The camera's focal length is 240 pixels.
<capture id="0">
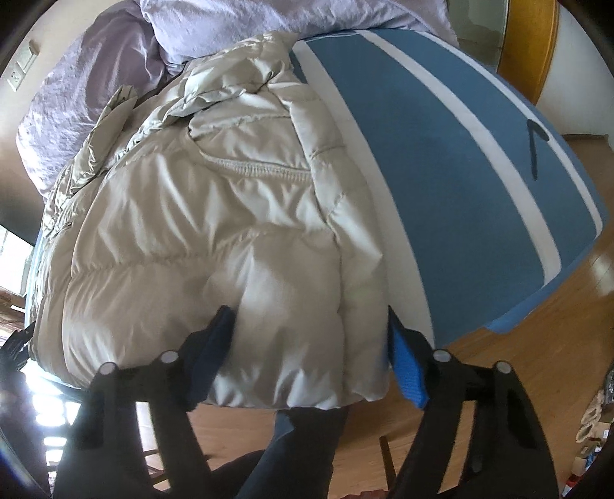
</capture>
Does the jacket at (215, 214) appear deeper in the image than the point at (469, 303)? yep
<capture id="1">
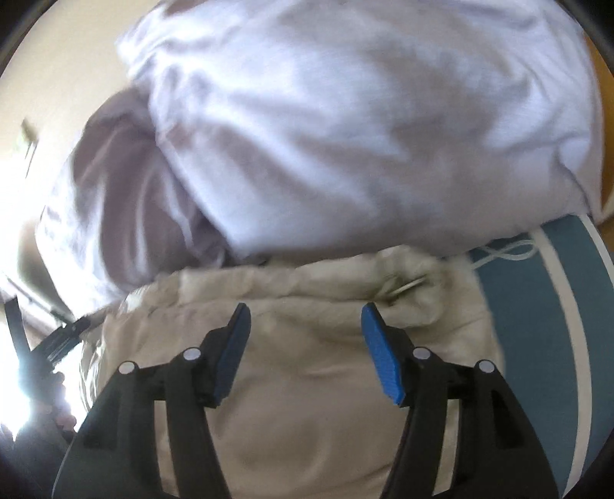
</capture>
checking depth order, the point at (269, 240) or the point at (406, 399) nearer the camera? the point at (406, 399)
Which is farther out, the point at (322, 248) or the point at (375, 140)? the point at (322, 248)
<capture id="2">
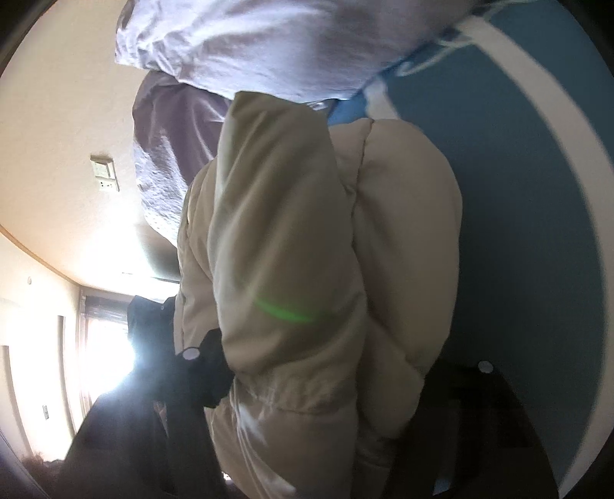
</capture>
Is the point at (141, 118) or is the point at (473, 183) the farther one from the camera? the point at (141, 118)
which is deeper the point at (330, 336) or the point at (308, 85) the point at (308, 85)
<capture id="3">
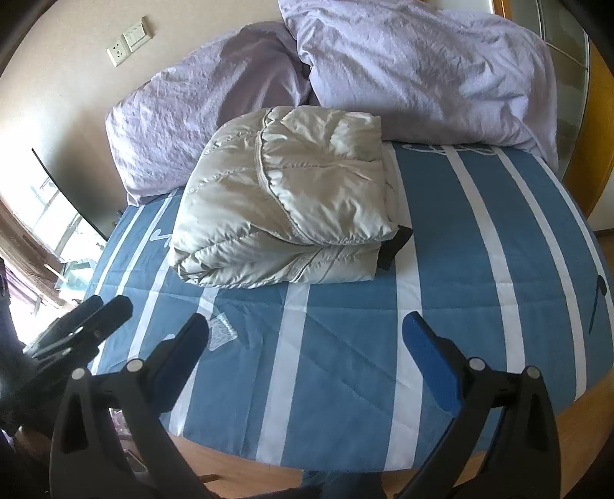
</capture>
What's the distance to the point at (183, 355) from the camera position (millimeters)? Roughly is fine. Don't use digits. eighty-one millimetres
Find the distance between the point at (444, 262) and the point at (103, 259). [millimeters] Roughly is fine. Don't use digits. seven hundred eighty-one millimetres
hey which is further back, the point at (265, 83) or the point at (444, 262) the point at (265, 83)
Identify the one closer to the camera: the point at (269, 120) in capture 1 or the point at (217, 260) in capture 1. the point at (269, 120) in capture 1
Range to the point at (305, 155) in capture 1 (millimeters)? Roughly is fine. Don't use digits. one hundred sixty-five millimetres
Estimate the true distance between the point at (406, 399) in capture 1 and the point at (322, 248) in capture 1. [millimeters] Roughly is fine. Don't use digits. one hundred fifty-eight millimetres
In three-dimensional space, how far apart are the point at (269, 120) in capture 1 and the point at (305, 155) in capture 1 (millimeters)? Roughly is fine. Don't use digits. thirty-nine millimetres
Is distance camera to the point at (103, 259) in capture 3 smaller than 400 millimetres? nope
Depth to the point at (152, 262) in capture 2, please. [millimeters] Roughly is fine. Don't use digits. one thousand sixty-two millimetres
